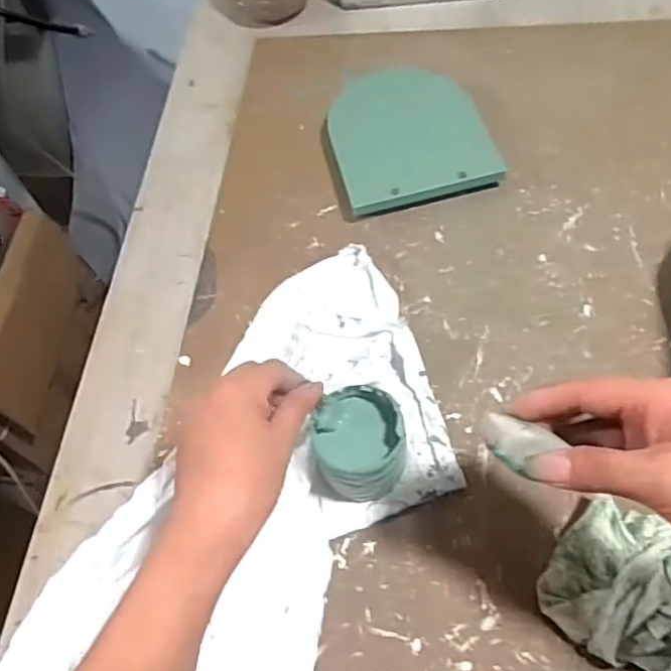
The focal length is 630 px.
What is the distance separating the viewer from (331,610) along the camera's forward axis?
428mm

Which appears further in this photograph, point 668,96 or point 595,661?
point 668,96

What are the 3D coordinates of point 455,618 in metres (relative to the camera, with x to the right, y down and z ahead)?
(0.080, 0.189, 0.416)

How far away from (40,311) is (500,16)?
42.78 inches

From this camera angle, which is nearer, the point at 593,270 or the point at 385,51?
the point at 593,270

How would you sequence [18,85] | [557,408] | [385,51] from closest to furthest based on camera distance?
[557,408], [385,51], [18,85]

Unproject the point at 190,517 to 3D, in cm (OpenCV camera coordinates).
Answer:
(-7.6, 9.5, 33.0)

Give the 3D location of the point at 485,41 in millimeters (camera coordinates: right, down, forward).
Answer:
(170, -333, 722)

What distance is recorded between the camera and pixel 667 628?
36.7 centimetres

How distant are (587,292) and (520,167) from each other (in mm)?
159

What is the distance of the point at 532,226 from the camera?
1.920 feet

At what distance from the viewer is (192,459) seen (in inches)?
13.95

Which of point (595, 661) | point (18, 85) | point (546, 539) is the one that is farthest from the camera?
point (18, 85)

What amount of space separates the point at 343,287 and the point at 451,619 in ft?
0.919

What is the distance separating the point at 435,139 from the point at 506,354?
0.727 feet

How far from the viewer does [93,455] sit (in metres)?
0.514

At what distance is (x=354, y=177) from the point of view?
1.969 ft

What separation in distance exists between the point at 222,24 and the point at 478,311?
533mm

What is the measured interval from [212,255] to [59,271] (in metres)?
0.951

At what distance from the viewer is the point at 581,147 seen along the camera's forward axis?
2.081 feet

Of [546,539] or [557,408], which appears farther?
[546,539]

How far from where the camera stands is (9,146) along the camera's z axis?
66.20 inches

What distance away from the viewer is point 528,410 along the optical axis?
32.3 cm
